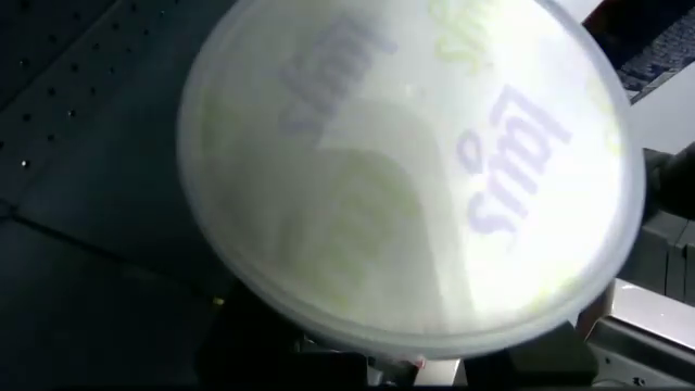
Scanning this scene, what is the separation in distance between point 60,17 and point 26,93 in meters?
0.06

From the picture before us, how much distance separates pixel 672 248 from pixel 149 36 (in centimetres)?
63.5

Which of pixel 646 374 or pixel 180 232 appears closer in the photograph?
pixel 180 232

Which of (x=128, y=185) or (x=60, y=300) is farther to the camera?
(x=128, y=185)

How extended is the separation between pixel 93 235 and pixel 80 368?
8.7 cm

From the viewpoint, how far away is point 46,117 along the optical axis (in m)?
0.26

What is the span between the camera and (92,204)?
0.863 ft

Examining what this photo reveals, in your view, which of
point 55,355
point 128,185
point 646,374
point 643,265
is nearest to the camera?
point 55,355

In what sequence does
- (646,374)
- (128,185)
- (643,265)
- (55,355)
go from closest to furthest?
(55,355)
(128,185)
(646,374)
(643,265)

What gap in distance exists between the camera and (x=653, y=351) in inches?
15.35

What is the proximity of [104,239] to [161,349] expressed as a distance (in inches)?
3.51

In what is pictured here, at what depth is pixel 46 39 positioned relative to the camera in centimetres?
24.9

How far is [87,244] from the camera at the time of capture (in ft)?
0.82

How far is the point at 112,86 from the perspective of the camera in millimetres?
308

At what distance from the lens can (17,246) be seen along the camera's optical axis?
0.807ft

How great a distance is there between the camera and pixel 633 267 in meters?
0.43

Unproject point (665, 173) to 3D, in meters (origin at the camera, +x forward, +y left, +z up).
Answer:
(0.448, -0.397, 0.038)

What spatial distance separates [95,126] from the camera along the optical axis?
0.29 metres

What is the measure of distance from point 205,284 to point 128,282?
5.1 cm

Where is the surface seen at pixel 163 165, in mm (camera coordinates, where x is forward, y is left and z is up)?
(283, 145, 30)

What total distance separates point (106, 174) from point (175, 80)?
0.10 meters

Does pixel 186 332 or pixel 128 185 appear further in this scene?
pixel 128 185

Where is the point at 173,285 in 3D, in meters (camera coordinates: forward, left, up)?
(0.246, 0.119, -0.056)
